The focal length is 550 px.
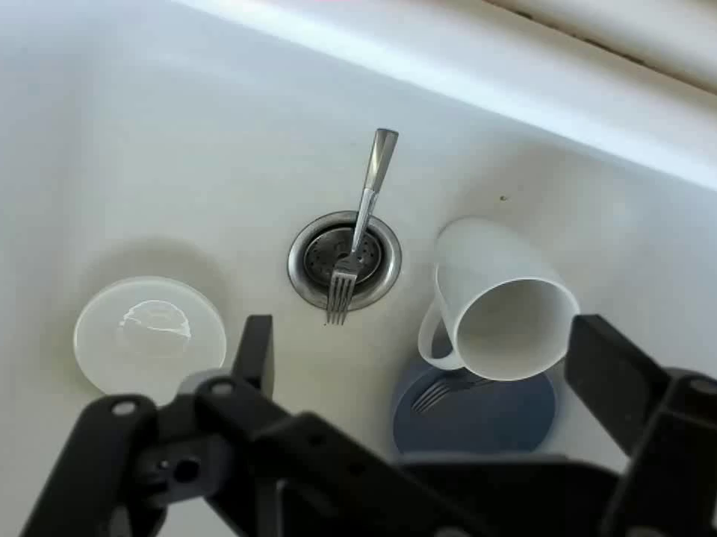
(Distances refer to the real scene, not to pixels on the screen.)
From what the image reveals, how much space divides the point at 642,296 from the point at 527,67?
37.7cm

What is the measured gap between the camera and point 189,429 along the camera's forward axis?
0.109m

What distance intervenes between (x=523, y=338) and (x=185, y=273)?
31.1 centimetres

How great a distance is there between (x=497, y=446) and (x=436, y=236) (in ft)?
0.832

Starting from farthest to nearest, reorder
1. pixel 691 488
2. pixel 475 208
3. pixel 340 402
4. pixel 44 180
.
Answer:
pixel 340 402, pixel 475 208, pixel 44 180, pixel 691 488

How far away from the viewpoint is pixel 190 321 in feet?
1.686

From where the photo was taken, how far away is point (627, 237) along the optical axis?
22.14 inches

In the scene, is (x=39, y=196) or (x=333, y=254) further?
(x=333, y=254)

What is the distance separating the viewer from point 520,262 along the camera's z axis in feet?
1.354

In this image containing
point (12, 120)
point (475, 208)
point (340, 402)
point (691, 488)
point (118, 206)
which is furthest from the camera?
point (340, 402)

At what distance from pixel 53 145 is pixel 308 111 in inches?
8.12

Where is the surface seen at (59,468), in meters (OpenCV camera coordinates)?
(-0.050, 0.034, 0.088)

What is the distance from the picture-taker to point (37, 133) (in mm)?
398

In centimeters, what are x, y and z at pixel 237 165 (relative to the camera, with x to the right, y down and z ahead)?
(-10.6, -9.1, 47.3)

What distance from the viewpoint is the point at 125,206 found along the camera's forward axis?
18.60 inches

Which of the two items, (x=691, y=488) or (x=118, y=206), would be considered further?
(x=118, y=206)

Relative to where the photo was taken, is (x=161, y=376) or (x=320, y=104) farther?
(x=161, y=376)

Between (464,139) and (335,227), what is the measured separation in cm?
14.0

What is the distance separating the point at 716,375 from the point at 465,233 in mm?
377

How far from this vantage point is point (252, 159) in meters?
0.473

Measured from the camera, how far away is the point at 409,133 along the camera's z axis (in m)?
0.484

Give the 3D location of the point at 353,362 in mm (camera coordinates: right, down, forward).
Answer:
(-6, 102, 598)

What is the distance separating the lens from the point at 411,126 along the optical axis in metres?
0.481
